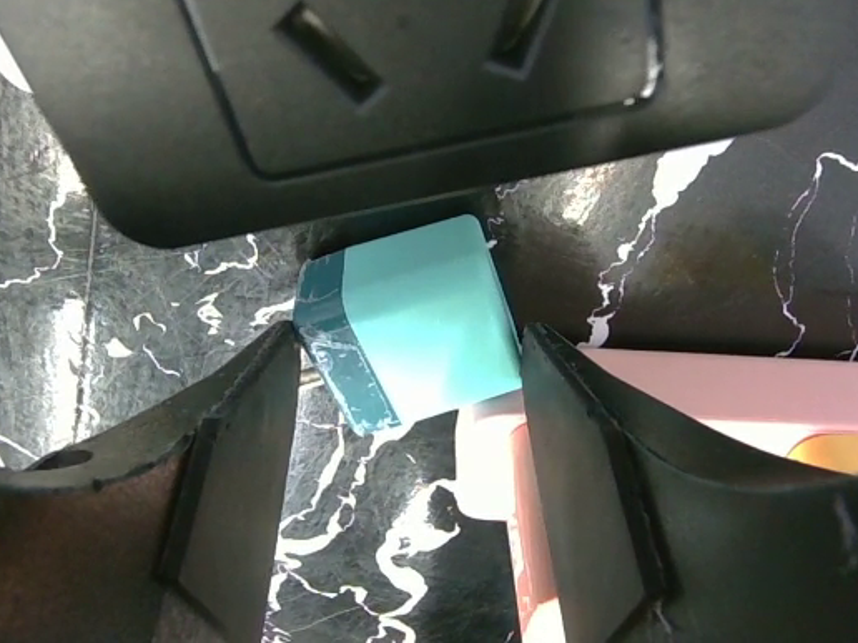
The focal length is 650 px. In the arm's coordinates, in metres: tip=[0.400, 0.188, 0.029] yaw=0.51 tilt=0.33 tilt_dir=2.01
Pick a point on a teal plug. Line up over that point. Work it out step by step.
Teal plug: at (401, 318)
Going straight down, the gripper lands at: (409, 336)
Gap right in the picture ≈ -0.002 m
Gap up in the picture ≈ 0.011 m
Picture right, in the arm's axes = (cos(yaw), sin(yaw)) = (cos(0.51), sin(0.51)) = (0.873, 0.488)
Picture up, in the arm's axes = (-sin(yaw), cos(yaw)) = (-0.488, 0.873)
Move = gap right × picture right + gap up × picture up = -0.002 × (0.873, 0.488) + 0.011 × (-0.488, 0.873) = (-0.007, 0.009) m
Goal = tip + move = (0.400, 0.188) + (-0.007, 0.009) = (0.393, 0.197) m
Distance to move = √((-0.007)² + 0.009²) = 0.011 m
Lined up before the move (within 0.02 m)? 0.011 < 0.02, so yes
